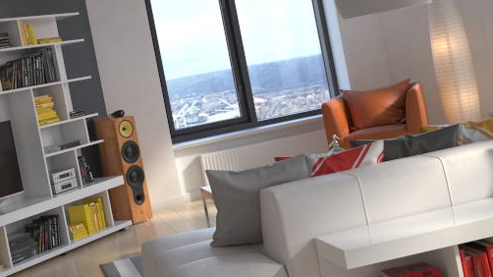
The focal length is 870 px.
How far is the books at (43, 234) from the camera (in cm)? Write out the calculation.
Opposite edges: (40, 216), (47, 250)
Real size ≈ 29.8 cm
Size in pixels = √((47 - 40)² + (250 - 216)²) = 35 px
Depth = focal length · real size / size in pixels = 870 · 29.8 / 35 = 740.7 cm
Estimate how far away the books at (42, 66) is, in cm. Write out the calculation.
Opposite edges: (44, 48), (52, 82)
Real size ≈ 31.3 cm
Size in pixels = √((52 - 44)² + (82 - 48)²) = 35 px
Depth = focal length · real size / size in pixels = 870 · 31.3 / 35 = 778.0 cm
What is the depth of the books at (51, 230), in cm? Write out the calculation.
Opposite edges: (47, 215), (51, 248)
Real size ≈ 28.7 cm
Size in pixels = √((51 - 47)² + (248 - 215)²) = 33 px
Depth = focal length · real size / size in pixels = 870 · 28.7 / 33 = 756.6 cm
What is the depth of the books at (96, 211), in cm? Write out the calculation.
Opposite edges: (91, 198), (101, 229)
Real size ≈ 30.1 cm
Size in pixels = √((101 - 91)² + (229 - 198)²) = 33 px
Depth = focal length · real size / size in pixels = 870 · 30.1 / 33 = 793.5 cm
